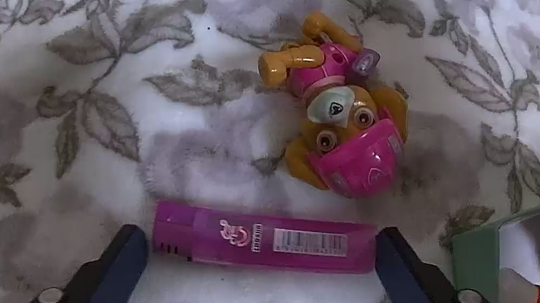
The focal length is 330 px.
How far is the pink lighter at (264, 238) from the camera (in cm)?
11.4
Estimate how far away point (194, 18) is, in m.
0.148
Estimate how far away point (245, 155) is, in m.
0.128
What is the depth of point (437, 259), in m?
0.117
